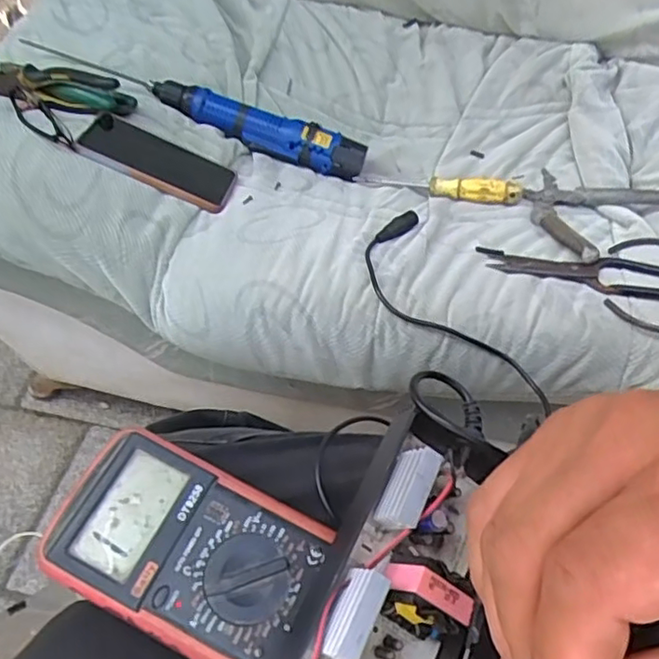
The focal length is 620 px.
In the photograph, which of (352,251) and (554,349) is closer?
(554,349)

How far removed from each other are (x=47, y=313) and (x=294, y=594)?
55.2 centimetres

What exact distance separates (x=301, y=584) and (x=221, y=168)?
518 millimetres

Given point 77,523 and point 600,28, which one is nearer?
point 77,523

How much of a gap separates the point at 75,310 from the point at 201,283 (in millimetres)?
199

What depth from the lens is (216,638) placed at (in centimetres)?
30.7

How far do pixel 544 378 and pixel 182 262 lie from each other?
37.1 cm

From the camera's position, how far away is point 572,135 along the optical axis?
0.733 meters

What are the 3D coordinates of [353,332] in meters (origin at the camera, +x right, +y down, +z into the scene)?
(0.023, 0.003, 0.591)

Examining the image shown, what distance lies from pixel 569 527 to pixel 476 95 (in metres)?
0.768

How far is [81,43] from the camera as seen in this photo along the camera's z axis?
77.3 centimetres

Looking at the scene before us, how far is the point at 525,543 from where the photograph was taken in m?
0.172

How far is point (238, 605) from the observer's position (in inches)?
12.35

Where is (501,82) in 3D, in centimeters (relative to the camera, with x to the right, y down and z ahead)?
(23.2, -33.4, 83.5)

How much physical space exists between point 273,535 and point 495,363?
1.072ft

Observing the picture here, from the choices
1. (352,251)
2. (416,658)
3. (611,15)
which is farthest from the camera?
(611,15)

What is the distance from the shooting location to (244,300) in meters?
0.602

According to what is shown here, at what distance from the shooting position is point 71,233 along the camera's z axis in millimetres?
601

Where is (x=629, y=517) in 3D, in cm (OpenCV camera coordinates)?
(7.4, 4.7, 15.2)

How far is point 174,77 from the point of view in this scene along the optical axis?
752mm

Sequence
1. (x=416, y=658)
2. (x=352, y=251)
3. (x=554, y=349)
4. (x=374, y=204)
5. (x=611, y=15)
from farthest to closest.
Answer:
(x=611, y=15) > (x=374, y=204) > (x=352, y=251) > (x=554, y=349) > (x=416, y=658)

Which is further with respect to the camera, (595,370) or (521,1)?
(521,1)

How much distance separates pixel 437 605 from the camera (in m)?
0.276
